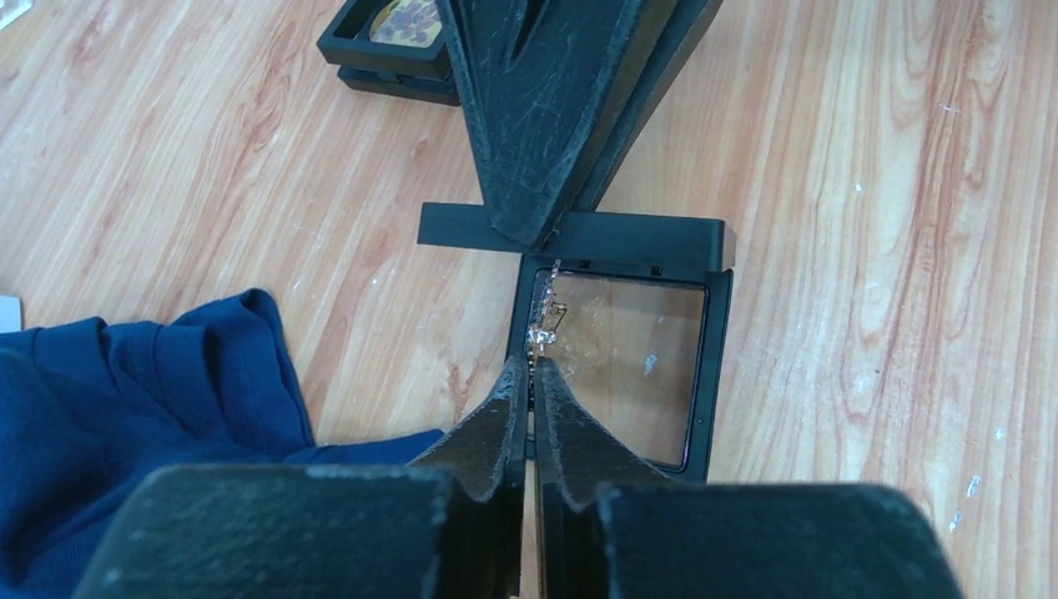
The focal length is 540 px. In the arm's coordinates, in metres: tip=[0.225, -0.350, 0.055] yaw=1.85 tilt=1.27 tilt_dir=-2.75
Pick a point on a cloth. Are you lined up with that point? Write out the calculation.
Cloth: at (145, 396)
Where the gripper would land if lowered vertically: (575, 395)
Offset right in the picture ≈ -0.165 m
Offset up in the picture ≈ 0.002 m
Picture right, in the arm's axes = (cos(yaw), sin(yaw)) = (cos(1.85), sin(1.85)) = (-0.276, 0.961)
Picture up, in the arm's axes = (-sin(yaw), cos(yaw)) = (-0.961, -0.276)
Move = offset right × picture right + offset up × picture up = -0.165 × (-0.276, 0.961) + 0.002 × (-0.961, -0.276) = (0.044, -0.159) m
New position = tip + move = (0.225, -0.350) + (0.044, -0.159) = (0.269, -0.509) m
Length of the move = √(0.044² + (-0.159)²) = 0.165 m
Lined up (within 0.02 m)? 0.165 ≥ 0.02, so no
